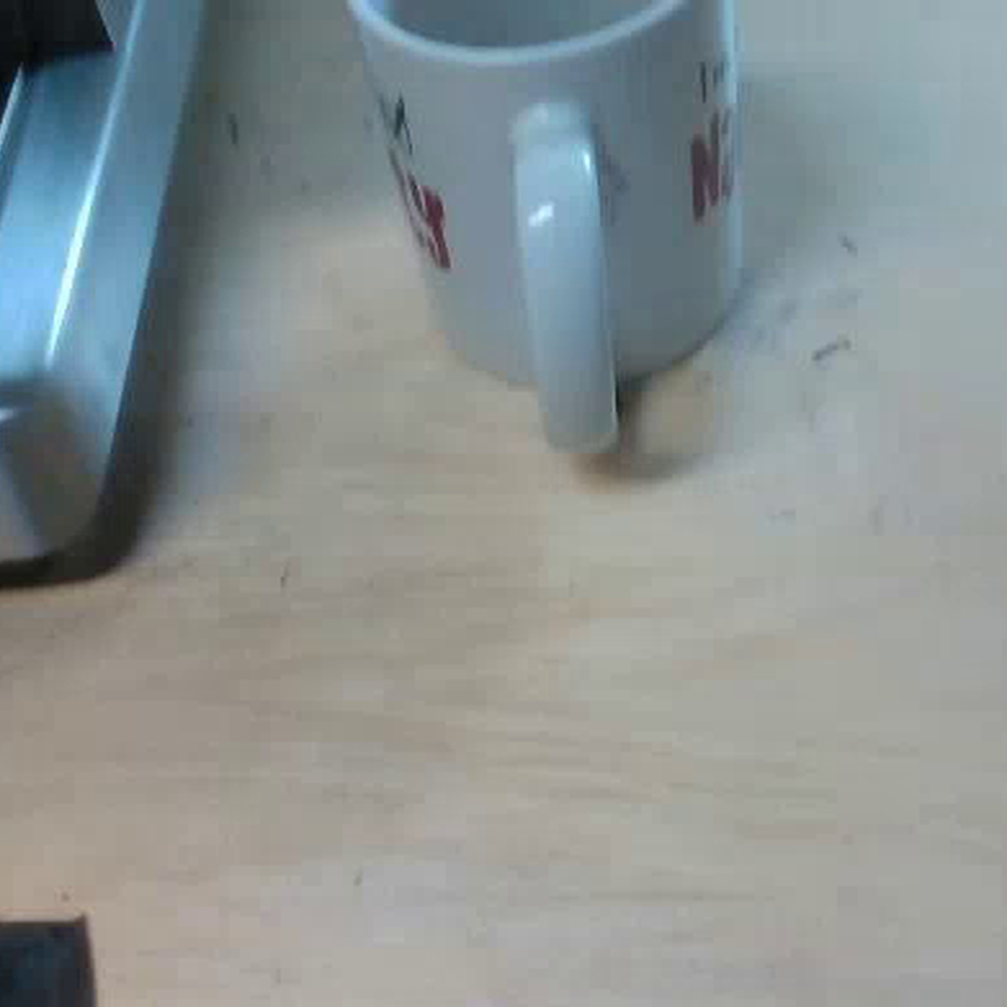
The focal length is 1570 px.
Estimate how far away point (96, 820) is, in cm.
33.2
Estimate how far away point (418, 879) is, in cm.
31.3
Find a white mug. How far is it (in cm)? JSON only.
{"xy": [562, 130], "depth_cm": 31.1}
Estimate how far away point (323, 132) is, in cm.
44.9
